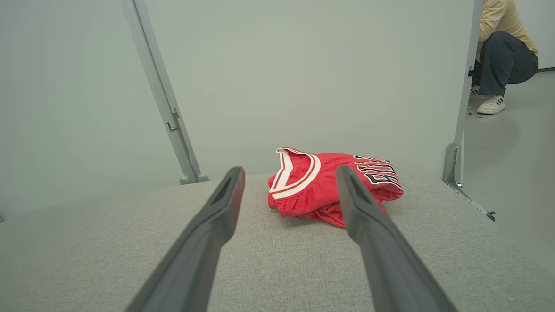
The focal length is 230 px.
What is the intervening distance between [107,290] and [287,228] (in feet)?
0.855

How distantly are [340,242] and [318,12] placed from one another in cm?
61.5

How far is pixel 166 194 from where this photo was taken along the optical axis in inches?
20.57

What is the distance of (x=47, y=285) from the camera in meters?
0.336

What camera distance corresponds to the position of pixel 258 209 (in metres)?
0.408

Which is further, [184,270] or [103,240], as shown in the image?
[103,240]

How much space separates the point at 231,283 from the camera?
11.32 inches

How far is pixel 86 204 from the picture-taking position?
1.827 feet

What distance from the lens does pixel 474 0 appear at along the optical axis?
1.976 ft

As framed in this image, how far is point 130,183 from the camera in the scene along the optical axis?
877 mm

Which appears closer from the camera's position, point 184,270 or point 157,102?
point 184,270

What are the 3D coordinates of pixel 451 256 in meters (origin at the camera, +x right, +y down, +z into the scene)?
(0.211, 0.122, 0.271)

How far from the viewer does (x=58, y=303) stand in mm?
305

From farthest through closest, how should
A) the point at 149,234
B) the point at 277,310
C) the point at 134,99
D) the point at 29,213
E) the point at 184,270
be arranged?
the point at 134,99, the point at 29,213, the point at 149,234, the point at 277,310, the point at 184,270

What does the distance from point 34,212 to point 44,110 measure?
0.383 metres

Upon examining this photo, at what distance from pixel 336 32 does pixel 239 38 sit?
11.14 inches

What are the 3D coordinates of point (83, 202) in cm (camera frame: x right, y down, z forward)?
(-48.1, 11.5, 57.2)

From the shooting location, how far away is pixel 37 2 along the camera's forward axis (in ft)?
2.103

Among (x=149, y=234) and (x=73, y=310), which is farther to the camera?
(x=149, y=234)

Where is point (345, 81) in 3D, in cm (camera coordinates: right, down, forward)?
(21.1, -23.1, 70.8)

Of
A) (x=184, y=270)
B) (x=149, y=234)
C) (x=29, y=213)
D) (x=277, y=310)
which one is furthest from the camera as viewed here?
(x=29, y=213)

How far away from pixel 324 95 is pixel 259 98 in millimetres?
209

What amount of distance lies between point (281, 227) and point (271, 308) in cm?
11.9
